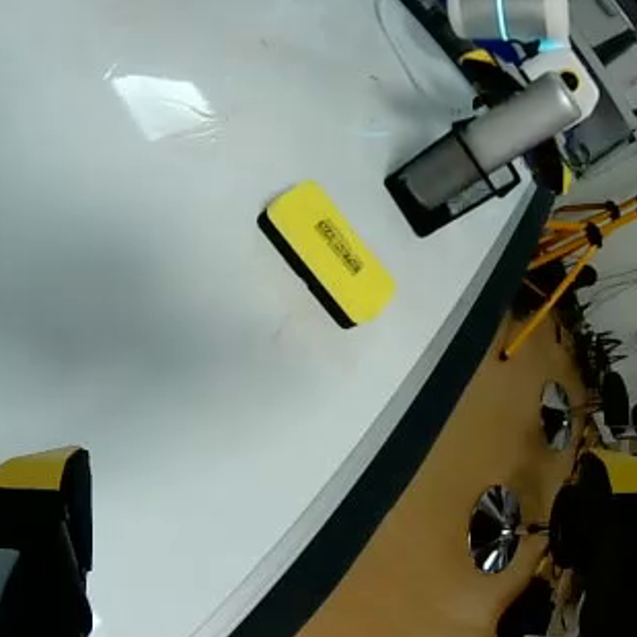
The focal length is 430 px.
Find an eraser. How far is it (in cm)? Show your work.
Location: (331, 253)
Edge pixels: (280, 193), (377, 316)
Apparent size = √((377 - 280)² + (316 - 193)²) = 157 px
True size ≈ 11.3 cm
Distance from the camera = focal length · true size / apparent size = 430 · 11.3 / 157 = 30.9 cm
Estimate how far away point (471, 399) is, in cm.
159.3
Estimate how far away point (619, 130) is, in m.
1.847
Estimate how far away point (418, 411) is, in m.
0.336
